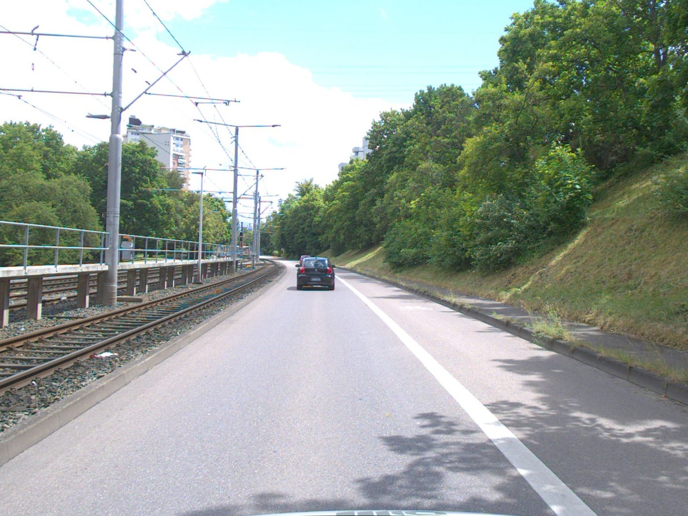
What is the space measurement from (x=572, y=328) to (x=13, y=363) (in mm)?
9803

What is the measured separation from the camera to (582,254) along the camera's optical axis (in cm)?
2071

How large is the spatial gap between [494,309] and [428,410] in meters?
11.5

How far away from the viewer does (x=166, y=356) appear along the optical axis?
10.2 m

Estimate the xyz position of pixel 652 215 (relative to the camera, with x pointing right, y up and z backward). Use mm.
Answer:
(8500, 1108, -18987)

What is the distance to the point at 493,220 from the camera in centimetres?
2767

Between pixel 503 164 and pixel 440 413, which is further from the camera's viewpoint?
pixel 503 164

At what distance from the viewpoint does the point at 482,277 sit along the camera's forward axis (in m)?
27.6

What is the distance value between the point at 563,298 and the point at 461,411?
1092 centimetres

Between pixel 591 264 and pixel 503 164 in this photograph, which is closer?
pixel 591 264

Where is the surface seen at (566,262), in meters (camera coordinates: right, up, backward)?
(6.82, -0.13, -21.12)

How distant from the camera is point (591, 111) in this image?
104 feet

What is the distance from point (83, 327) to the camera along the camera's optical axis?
562 inches

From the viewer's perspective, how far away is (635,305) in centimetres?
1339

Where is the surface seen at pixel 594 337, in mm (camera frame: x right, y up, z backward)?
(4323, -1307, -11936)

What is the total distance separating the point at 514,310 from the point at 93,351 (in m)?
11.0

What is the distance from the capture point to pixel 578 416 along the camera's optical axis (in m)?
6.73

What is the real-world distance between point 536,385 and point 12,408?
5823 mm

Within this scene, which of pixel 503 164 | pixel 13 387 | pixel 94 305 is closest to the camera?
pixel 13 387

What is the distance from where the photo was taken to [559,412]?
6972 mm

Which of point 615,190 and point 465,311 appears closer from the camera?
point 465,311

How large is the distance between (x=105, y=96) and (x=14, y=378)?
14105 mm

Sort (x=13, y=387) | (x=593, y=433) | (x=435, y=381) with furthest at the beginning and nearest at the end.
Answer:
(x=435, y=381) → (x=13, y=387) → (x=593, y=433)
